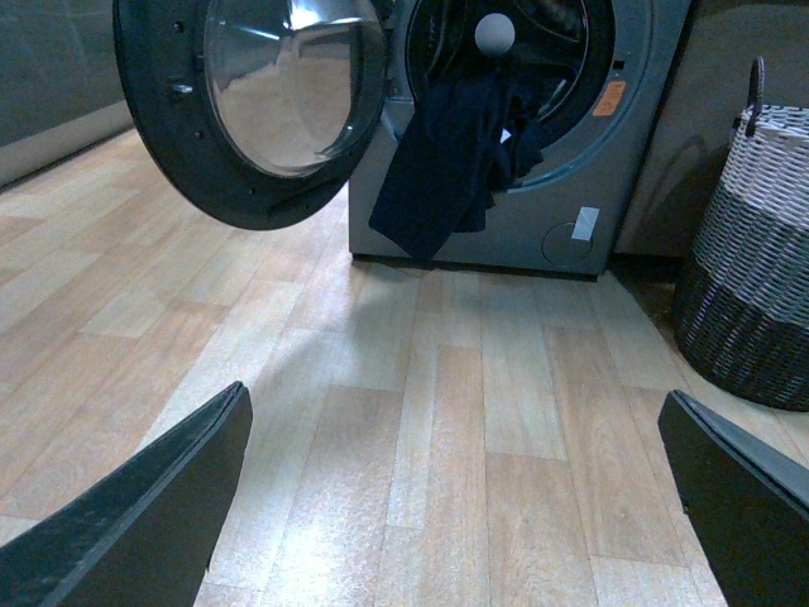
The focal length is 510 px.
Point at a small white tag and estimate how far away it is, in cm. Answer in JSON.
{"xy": [588, 215], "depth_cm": 112.9}
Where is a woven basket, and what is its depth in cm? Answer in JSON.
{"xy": [740, 310], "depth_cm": 88.6}
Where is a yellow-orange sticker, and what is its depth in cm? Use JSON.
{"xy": [613, 94], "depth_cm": 98.0}
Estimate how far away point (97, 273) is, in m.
1.110
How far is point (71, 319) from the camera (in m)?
0.972
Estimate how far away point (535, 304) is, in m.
1.135
